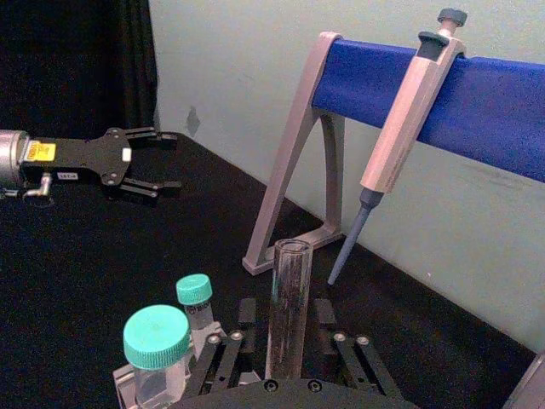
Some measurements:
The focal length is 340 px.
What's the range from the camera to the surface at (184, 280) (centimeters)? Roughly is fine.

approximately 22 cm

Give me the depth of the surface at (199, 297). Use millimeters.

approximately 208 mm

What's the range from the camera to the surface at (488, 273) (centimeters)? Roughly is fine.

approximately 37 cm

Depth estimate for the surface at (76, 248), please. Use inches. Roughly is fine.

approximately 17 in

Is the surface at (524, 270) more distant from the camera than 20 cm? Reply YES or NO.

YES

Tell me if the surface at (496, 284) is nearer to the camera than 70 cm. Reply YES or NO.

YES

